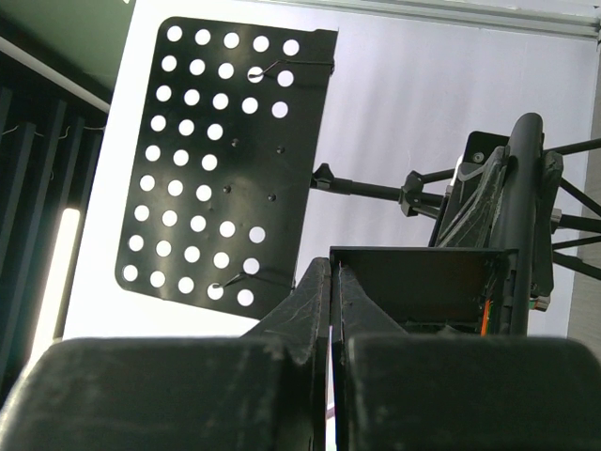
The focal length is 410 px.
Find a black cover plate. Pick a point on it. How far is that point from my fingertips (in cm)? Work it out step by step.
Where the fingertips would meet: pixel (332, 272), depth ~ 14.9 cm
Black cover plate: pixel (263, 171), depth ~ 54.7 cm
Ahead = object depth - fingertip depth = 54.7 - 14.9 = 39.8 cm
Right of the fingertips ~ -10.2 cm
Down from the fingertips ~ -9.1 cm
Straight-line distance = sqrt(ahead**2 + right**2 + down**2) = sqrt(39.8**2 + (-10.2)**2 + (-9.1)**2) = 42.1 cm
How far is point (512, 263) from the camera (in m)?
0.139
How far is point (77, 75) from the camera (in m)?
2.384
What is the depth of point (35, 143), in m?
2.388
